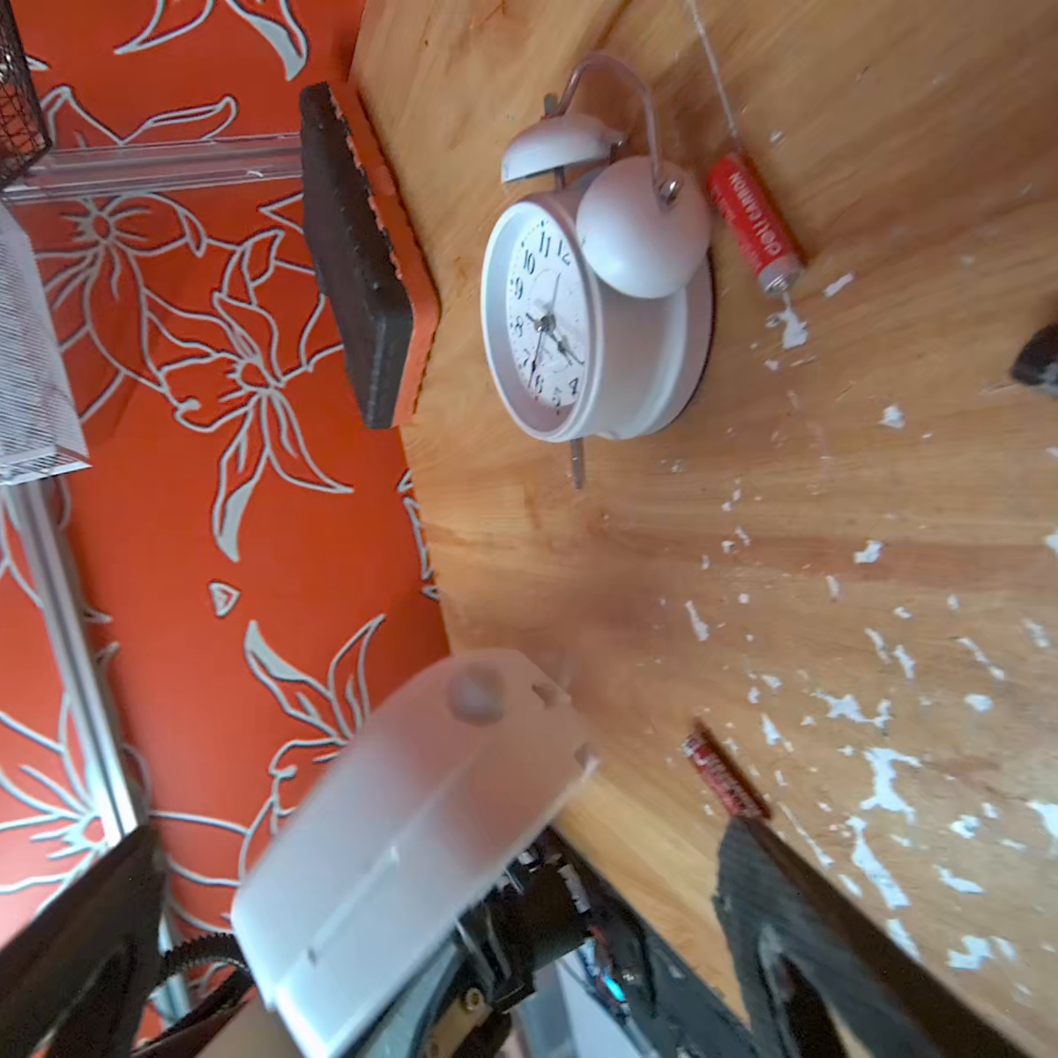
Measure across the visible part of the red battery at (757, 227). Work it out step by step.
Actual span ~ 4.9 cm
Endpoints: (720, 161), (790, 286)
Span in pixels = sqrt((790 - 720)**2 + (286 - 161)**2) = 143 px
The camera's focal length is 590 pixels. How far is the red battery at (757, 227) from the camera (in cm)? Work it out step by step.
Distance from the camera = focal length * actual span / span in pixels = 590 * 4.9 / 143 = 20.2 cm
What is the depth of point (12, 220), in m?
0.625
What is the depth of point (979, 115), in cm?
14.8
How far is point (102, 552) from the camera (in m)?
0.691
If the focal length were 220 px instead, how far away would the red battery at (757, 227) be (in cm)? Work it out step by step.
Distance from the camera = focal length * actual span / span in pixels = 220 * 4.9 / 143 = 7.5 cm
